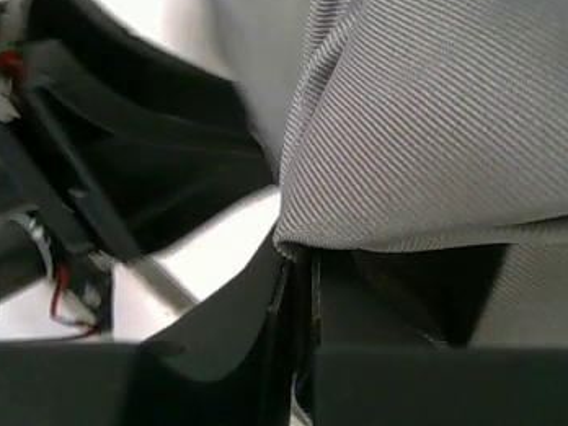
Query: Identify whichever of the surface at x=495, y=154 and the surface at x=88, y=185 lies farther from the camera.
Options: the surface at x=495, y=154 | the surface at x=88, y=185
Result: the surface at x=88, y=185
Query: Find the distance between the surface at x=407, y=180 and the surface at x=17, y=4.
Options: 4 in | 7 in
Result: 7 in
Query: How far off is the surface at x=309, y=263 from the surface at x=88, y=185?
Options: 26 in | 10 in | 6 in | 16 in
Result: 6 in
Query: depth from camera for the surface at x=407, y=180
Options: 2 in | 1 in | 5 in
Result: 5 in
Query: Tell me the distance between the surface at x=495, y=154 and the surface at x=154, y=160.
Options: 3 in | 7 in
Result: 7 in
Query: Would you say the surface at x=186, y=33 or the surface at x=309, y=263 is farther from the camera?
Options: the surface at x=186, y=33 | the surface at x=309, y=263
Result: the surface at x=186, y=33
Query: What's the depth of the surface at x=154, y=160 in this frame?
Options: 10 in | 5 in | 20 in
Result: 10 in
